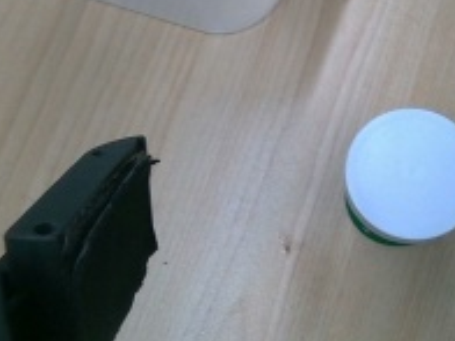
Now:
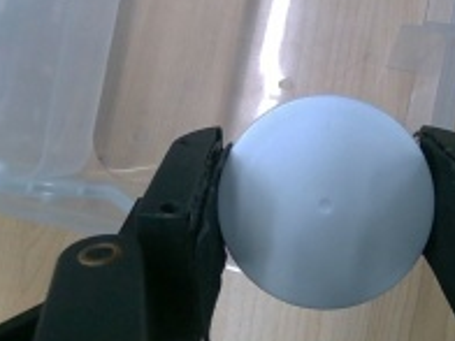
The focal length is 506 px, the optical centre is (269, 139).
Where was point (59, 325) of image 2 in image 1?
on the gripper
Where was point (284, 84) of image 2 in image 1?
out of view
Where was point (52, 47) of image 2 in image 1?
out of view
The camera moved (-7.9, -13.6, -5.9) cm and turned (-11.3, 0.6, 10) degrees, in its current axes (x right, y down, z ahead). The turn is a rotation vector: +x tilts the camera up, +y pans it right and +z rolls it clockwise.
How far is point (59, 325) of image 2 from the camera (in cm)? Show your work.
Match in image 1: it moves with the camera, so can't triangulate
Depth ~ 5.6 cm
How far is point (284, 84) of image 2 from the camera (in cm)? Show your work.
Match in image 1: out of view, so can't triangulate
Depth ~ 28.1 cm
